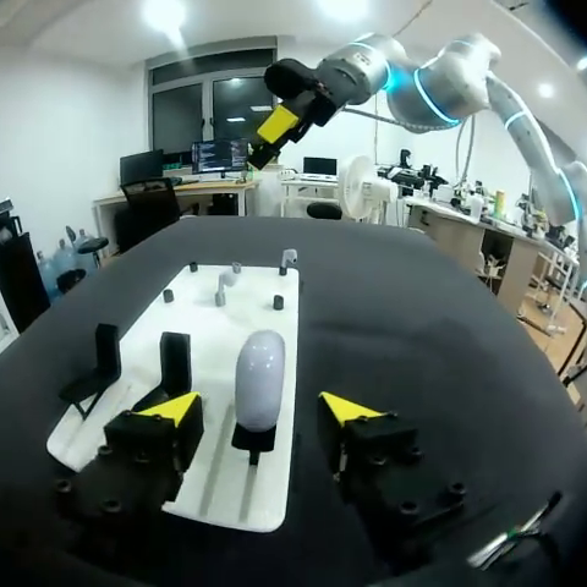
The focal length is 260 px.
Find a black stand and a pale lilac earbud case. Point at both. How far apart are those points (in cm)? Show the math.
Black stand: pixel (253, 438), depth ~ 11.2 cm
Pale lilac earbud case: pixel (259, 374), depth ~ 11.2 cm
Gap in the image plane ~ 3.4 cm
Depth gap = 11.2 - 11.2 = 0.0 cm
Distance = sqrt(gap in the image plane**2 + depth gap**2) = sqrt(3.4**2 + 0.0**2) = 3.4 cm
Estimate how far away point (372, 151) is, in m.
2.266
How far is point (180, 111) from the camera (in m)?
2.474
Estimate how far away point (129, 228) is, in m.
2.671
